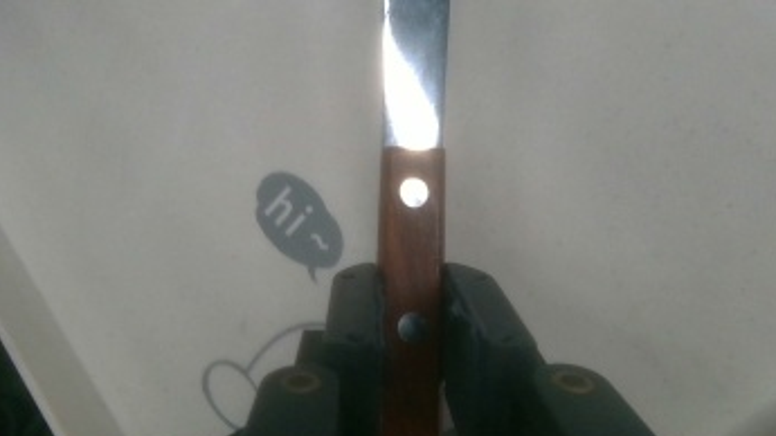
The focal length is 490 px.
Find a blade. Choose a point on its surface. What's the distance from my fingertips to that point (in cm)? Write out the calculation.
Where the fingertips would meet: pixel (404, 307), depth ≈ 11.2 cm
Blade: pixel (410, 46), depth ≈ 8.7 cm
Forward = object depth - fingertip depth = 8.7 - 11.2 = -2.5 cm
Right of the fingertips ≈ -0.1 cm
Down from the fingertips ≈ -4.9 cm
Straight-line distance = sqrt(forward^2 + right^2 + down^2) = sqrt((-2.5)^2 + (-0.1)^2 + (-4.9)^2) = 5.5 cm
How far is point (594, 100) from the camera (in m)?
0.127
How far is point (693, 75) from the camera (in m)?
0.123
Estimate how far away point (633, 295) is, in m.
0.120
